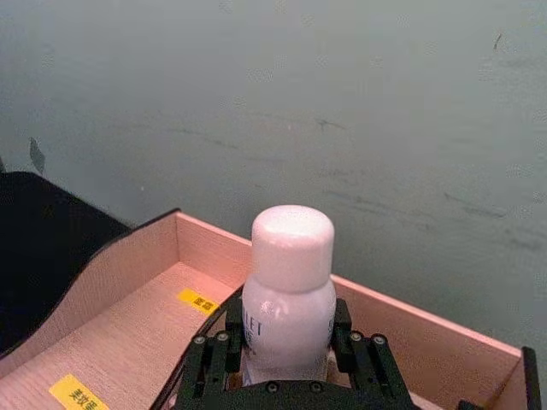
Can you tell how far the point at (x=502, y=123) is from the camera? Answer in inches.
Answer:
Somewhere near 8 inches.
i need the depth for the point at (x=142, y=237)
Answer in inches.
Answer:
It's 11 inches away.
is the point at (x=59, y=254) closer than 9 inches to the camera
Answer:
no
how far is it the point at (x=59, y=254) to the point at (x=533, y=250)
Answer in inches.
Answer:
It comes to 21 inches.
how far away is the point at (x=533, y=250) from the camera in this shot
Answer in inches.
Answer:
9 inches from the camera.
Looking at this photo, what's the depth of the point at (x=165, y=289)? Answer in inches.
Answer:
That's 12 inches.
